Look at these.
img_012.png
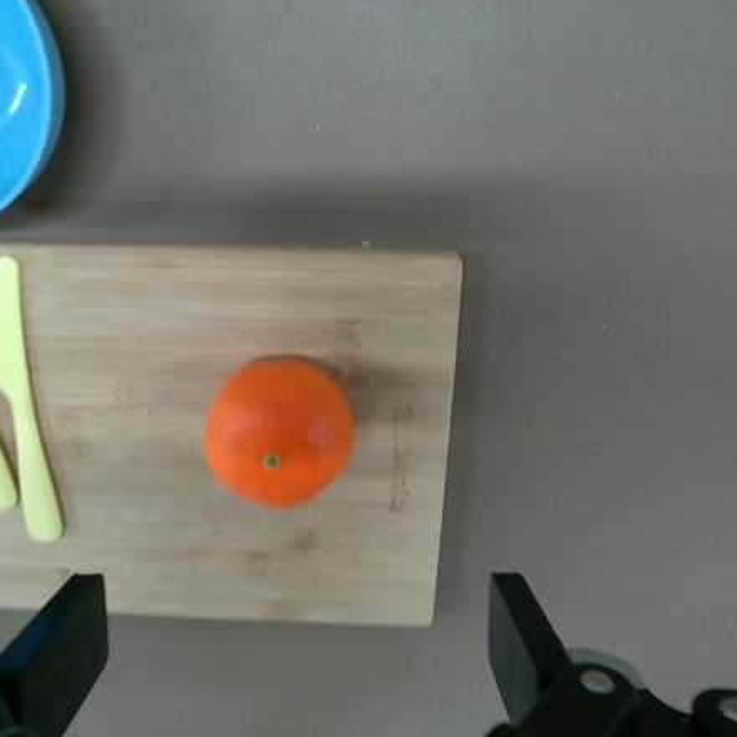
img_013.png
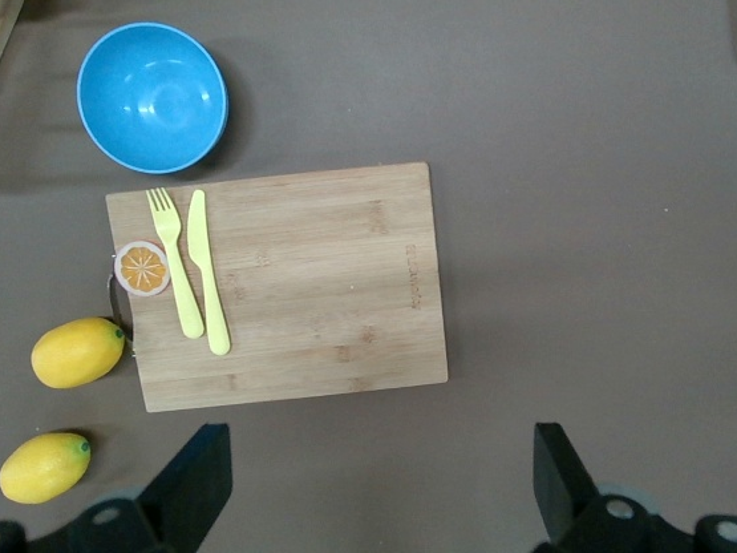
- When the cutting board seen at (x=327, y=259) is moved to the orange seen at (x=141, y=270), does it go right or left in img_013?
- Left.
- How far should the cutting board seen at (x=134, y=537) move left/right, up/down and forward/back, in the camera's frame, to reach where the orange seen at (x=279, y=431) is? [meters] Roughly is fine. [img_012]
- Right 0.10 m / up 0.08 m / back 0.09 m.
